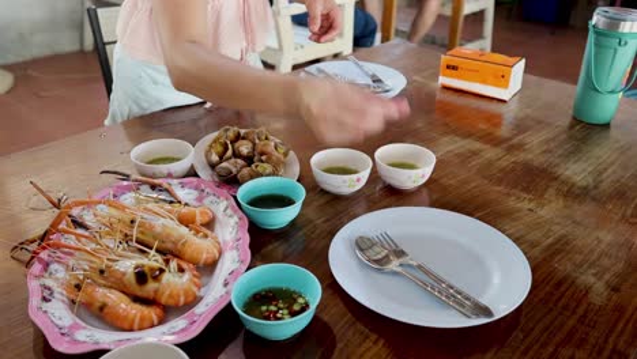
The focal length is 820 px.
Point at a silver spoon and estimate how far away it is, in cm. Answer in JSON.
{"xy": [394, 265], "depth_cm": 97.4}
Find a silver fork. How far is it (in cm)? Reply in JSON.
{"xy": [432, 275], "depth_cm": 96.1}
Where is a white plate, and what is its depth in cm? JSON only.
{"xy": [443, 254], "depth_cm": 100.6}
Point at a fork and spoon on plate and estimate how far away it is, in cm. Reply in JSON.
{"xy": [402, 259], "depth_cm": 98.6}
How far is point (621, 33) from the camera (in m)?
1.27
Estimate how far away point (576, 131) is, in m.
1.33
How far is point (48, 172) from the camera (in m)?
1.16
